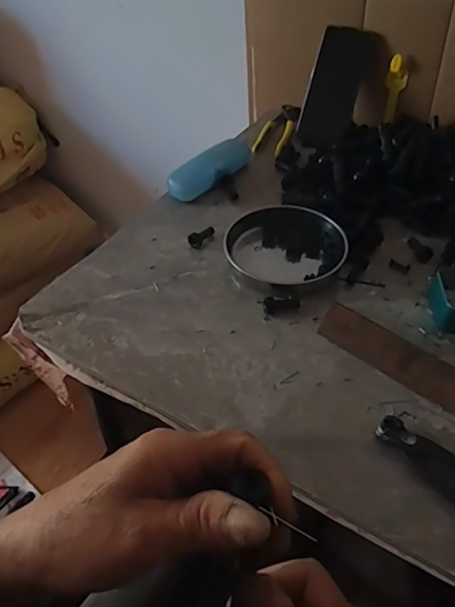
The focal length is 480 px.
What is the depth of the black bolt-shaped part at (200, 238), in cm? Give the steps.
Opposite edges: (191, 247), (212, 227)
Real size parallel to the image plane ~ 3.7 cm
Size in pixels = sqrt((212 - 191)**2 + (247 - 227)**2) = 29 px
Depth = focal length * real size / size in pixels = 480 * 3.7 / 29 = 61.2 cm
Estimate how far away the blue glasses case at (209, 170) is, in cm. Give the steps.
Opposite edges: (170, 194), (247, 144)
Real size parallel to the image plane ~ 13.0 cm
Size in pixels = sqrt((247 - 170)**2 + (194 - 144)**2) = 92 px
Depth = focal length * real size / size in pixels = 480 * 13.0 / 92 = 67.8 cm
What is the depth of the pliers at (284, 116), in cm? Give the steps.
Opposite edges: (286, 104), (254, 153)
Real size parallel to the image plane ~ 9.5 cm
Size in pixels = sqrt((286 - 254)**2 + (153 - 104)**2) = 59 px
Depth = focal length * real size / size in pixels = 480 * 9.5 / 59 = 77.3 cm
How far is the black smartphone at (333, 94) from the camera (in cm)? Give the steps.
Opposite edges: (356, 28), (318, 148)
Real size parallel to the image plane ~ 19.8 cm
Size in pixels = sqrt((356 - 318)**2 + (148 - 28)**2) = 126 px
Depth = focal length * real size / size in pixels = 480 * 19.8 / 126 = 75.4 cm
